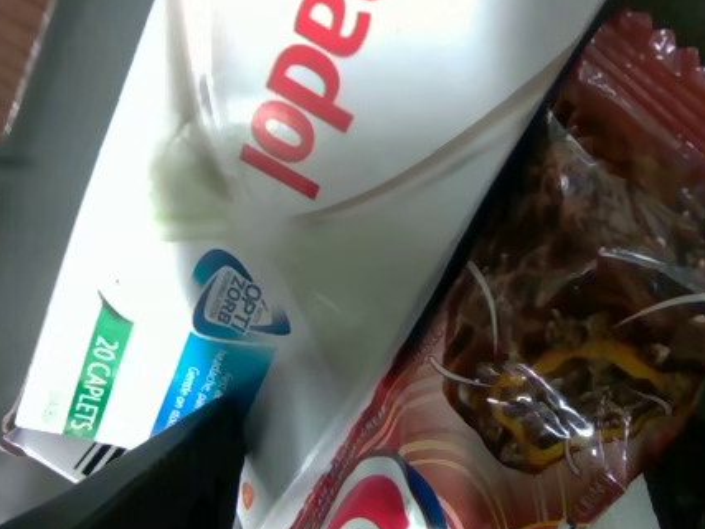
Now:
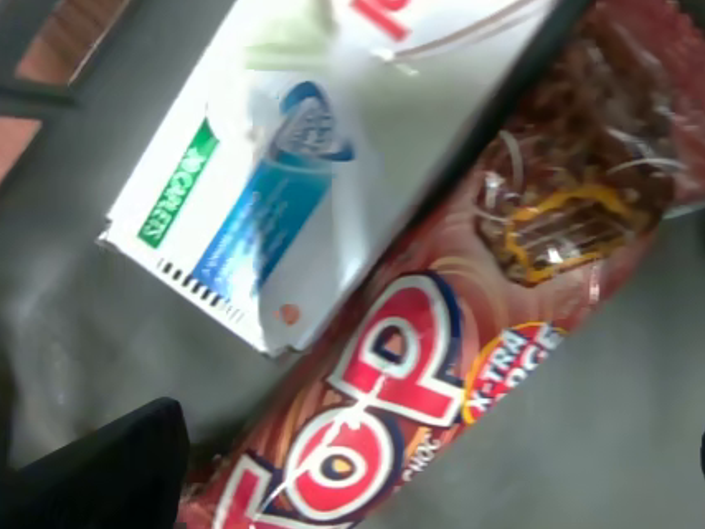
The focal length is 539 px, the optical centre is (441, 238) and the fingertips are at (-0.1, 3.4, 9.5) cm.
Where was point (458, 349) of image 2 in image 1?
out of view
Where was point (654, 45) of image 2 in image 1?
[675, 119]
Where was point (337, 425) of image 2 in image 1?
out of view
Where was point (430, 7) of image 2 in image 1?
[340, 148]
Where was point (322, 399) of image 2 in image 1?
out of view
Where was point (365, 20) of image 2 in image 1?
[265, 175]
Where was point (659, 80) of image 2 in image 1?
[687, 170]
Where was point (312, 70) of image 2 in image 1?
[217, 237]
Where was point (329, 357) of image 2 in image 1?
out of view
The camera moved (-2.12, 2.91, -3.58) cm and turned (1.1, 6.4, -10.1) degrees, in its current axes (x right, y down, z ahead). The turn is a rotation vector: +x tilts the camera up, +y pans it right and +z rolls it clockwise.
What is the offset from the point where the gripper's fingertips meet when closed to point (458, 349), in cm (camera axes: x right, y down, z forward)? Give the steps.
Match in image 1: out of view, so can't triangulate
Depth ≈ 11.5 cm
Right of the camera = (x - centre x) * depth / focal length = (458 - 441) * 11.5 / 539 = 0.4 cm
Down from the camera = (y - centre y) * depth / focal length = (349 - 238) * 11.5 / 539 = 2.4 cm
Offset = (right, down, depth) - fingertips = (0.4, 2.4, 11.5) - (-0.1, 3.4, 9.5) = (0.5, -1.0, 2.0) cm
Would the fingertips close on that exact spot? no
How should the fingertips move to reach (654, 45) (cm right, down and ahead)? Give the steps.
Match in image 1: (675, 119)
Lens distortion: small
With the camera's turn undone = (675, 119) rotated by (-1.1, -6.4, 10.1) degrees = (621, 170)
Disparity in y = 170 - 45 = 125 px
Pixels from centre = 170 - 238 = -68 px
Depth = (focal length * move down - pixels from centre * move ahead) / disparity = (539 * 2.91 - (-68) * (-3.58)) / 125 = (1568.49 - 243.44) / 125 = 1325.05 / 125 = 10.6 cm
Right of the camera = (x - centre x) * depth / focal length = (654 - 441) * 10.6 / 539 = 4.2 cm
Down from the camera = (y - centre y) * depth / focal length = (45 - 238) * 10.6 / 539 = -3.8 cm
Offset = (right, down, depth) - fingertips = (4.2, -3.8, 10.6) - (-0.1, 3.4, 9.5) = (4.3, -7.2, 1.1) cm
Would the fingertips close on that exact spot? no
